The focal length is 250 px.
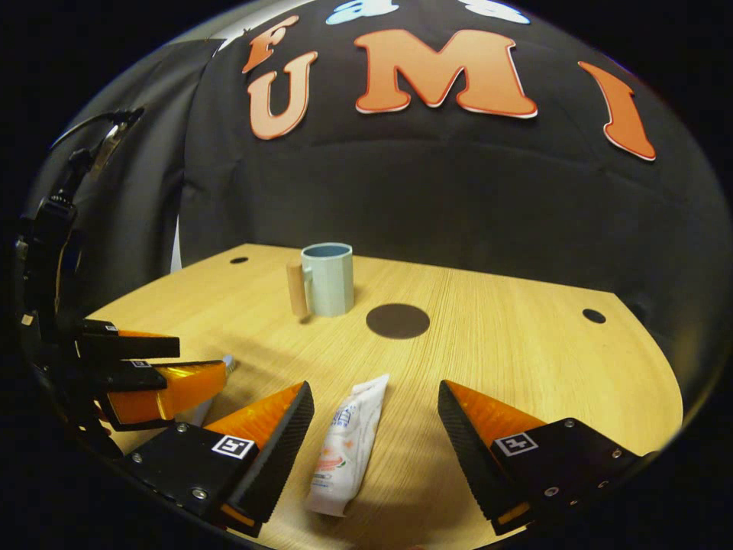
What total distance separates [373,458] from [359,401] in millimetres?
65

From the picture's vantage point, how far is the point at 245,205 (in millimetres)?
702

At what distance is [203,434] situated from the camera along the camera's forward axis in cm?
6.2

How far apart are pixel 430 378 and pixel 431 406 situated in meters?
0.042

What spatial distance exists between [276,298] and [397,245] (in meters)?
0.301

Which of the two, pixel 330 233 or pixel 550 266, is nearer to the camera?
pixel 550 266

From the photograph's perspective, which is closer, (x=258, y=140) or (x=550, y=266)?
(x=550, y=266)

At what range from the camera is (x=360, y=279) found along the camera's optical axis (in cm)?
49.6

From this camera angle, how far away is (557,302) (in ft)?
1.233

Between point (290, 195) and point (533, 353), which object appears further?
point (290, 195)

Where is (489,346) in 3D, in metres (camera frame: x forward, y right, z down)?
(0.288, 0.167, 0.109)

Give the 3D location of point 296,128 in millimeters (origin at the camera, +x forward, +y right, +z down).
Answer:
(485, -175, -411)

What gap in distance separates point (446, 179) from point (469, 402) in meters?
0.439

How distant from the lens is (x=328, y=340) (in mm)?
318

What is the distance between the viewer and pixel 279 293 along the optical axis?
44.7cm

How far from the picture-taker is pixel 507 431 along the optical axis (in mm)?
71

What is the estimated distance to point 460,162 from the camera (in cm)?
38.9

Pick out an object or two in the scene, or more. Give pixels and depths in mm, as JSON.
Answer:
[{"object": "white toothpaste tube", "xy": [348, 443], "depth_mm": 154}, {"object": "desk", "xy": [530, 359], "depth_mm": 251}, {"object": "cup", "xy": [327, 279], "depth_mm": 340}]
